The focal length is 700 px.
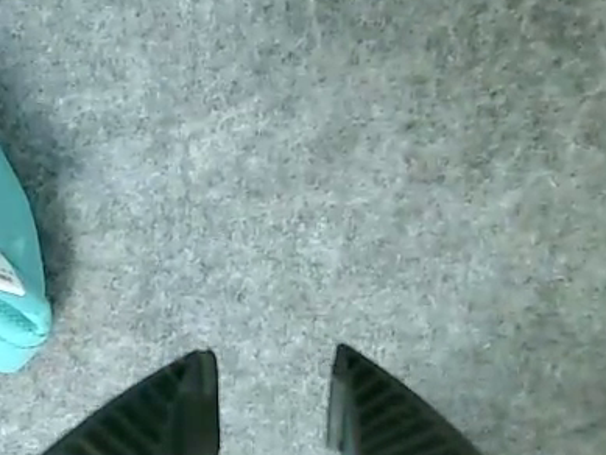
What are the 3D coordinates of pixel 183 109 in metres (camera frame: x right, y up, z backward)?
(-0.031, 0.031, -0.182)

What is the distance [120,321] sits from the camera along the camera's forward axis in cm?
20.2

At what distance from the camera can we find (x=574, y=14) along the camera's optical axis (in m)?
0.182

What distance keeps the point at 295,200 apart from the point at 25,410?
0.350ft

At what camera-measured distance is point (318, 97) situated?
7.23 inches

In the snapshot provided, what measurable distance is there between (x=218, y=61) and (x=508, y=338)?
11.7 cm

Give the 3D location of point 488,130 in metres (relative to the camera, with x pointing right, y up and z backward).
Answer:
(0.049, 0.026, -0.191)

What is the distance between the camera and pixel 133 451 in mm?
100

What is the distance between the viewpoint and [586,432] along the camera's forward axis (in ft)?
0.746

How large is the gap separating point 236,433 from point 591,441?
11.4 centimetres

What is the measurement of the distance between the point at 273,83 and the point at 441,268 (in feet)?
0.234

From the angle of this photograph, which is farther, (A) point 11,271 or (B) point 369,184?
(B) point 369,184

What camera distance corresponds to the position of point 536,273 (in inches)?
8.15

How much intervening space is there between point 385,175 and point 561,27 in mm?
56

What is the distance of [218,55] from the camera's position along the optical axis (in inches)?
7.02

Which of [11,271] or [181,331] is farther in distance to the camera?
[181,331]

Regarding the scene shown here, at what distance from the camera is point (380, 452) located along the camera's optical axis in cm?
10.4

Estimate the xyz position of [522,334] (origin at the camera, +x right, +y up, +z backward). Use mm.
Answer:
(65, -32, -213)

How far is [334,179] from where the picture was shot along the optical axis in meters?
0.192

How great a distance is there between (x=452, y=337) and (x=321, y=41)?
0.095 meters
